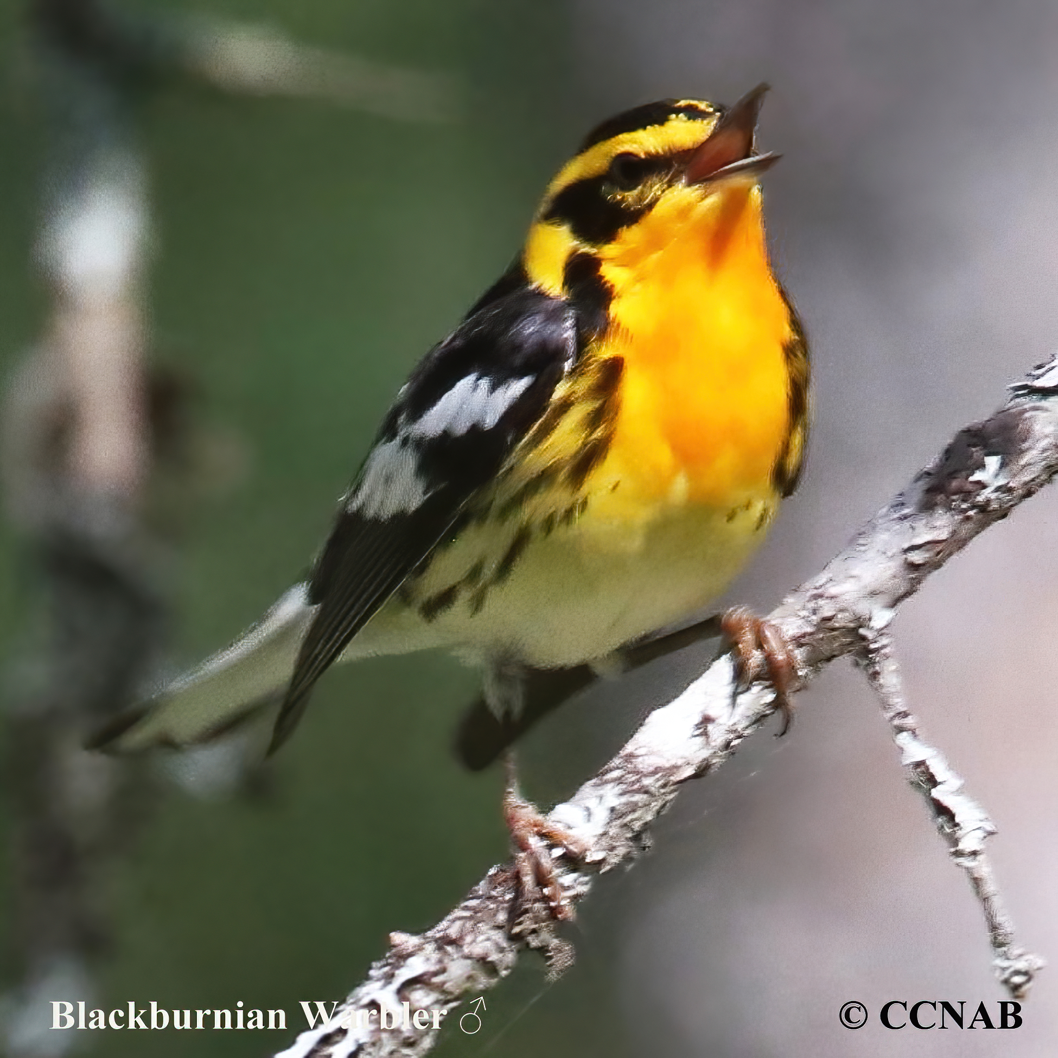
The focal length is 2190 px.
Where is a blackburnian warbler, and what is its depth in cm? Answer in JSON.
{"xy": [558, 440], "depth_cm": 26.0}
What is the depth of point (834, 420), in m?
0.285
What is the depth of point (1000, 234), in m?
0.294
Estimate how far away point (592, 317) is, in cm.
26.3
